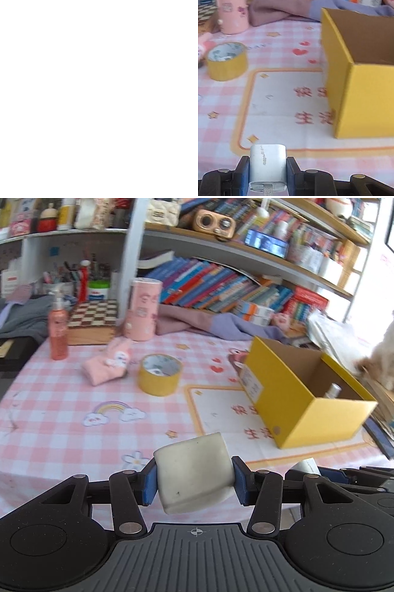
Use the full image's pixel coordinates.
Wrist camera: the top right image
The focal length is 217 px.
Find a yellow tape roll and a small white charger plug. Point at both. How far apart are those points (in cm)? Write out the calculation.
Yellow tape roll: at (227, 62), depth ≈ 38.6 cm
Small white charger plug: at (268, 169), depth ≈ 12.7 cm
Difference across the image ≈ 14.4 cm
Depth difference = 38.6 - 12.7 = 25.9 cm
Total distance = sqrt(difference across the image^2 + depth difference^2) = sqrt(14.4^2 + 25.9^2) = 29.6 cm
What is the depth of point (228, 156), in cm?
27.9
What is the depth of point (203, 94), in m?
0.384
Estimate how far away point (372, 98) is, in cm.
23.1
